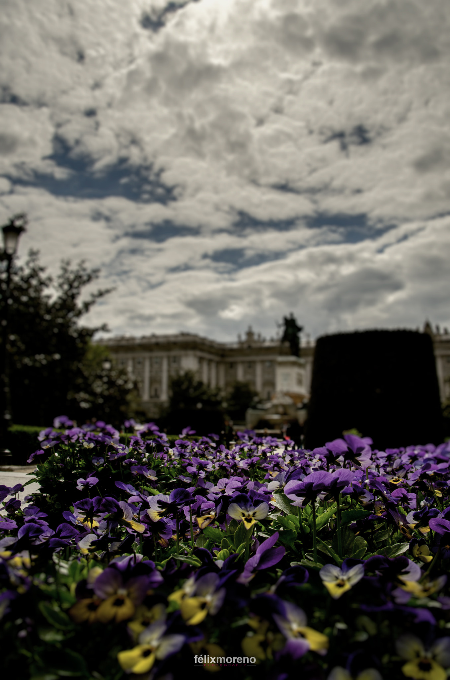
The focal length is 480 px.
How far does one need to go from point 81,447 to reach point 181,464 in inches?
41.1

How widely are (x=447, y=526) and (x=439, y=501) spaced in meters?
1.07

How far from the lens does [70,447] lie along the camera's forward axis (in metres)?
4.14

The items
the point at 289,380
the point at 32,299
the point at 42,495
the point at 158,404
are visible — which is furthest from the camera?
the point at 158,404

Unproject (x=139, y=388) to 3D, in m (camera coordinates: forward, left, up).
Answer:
(22.31, 3.99, -2.27)

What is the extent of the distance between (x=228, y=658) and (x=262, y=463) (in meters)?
2.36

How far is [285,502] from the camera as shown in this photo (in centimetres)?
241

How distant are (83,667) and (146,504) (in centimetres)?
106

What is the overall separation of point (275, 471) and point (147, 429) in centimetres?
200

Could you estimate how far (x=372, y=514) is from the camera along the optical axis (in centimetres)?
236

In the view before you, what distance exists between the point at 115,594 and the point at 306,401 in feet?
113

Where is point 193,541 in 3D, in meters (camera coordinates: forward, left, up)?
(2.14, 0.14, -0.90)

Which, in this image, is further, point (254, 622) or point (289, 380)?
point (289, 380)

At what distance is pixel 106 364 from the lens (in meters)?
24.6

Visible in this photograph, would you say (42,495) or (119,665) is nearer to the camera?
(119,665)

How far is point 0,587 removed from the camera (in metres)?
1.44

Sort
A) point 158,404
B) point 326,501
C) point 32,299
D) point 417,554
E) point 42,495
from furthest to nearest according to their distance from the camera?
1. point 158,404
2. point 32,299
3. point 42,495
4. point 326,501
5. point 417,554

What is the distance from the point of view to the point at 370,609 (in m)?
1.33

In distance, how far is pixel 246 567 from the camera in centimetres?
174

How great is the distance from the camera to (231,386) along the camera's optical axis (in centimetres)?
7338

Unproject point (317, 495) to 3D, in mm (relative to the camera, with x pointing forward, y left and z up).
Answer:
(2062, -395, -668)

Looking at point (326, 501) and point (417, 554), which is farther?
point (326, 501)

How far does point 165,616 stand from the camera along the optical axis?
4.43 feet
